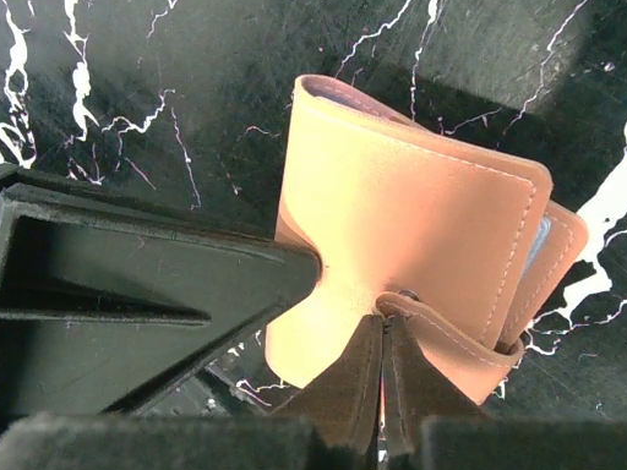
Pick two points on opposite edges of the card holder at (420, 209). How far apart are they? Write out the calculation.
True size ≈ 8.3 cm
Opposite edges: (277, 227), (570, 265)
Size in the image = √((570 - 277)² + (265 - 227)²) = 295 px
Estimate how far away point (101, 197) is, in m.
0.136
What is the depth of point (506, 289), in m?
0.133
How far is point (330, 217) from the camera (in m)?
0.146
